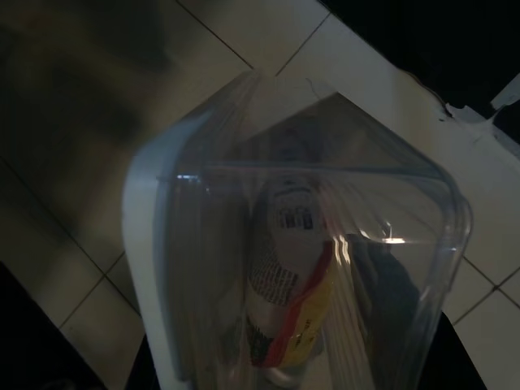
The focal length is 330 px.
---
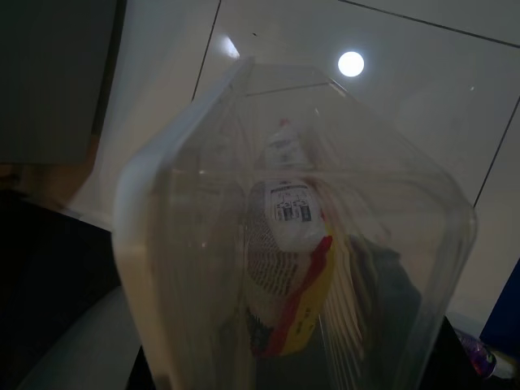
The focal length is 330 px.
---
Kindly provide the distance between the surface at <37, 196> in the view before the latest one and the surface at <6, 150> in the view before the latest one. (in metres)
approx. 0.172 metres
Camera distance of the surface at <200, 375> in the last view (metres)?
approx. 0.064 metres
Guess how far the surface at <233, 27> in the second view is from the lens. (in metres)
approx. 0.618 metres
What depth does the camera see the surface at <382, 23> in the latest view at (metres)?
approx. 0.574 metres
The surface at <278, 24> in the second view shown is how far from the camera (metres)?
approx. 0.608 metres
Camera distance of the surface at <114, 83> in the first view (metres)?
approx. 0.855 metres
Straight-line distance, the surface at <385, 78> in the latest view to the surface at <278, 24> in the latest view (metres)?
approx. 0.221 metres
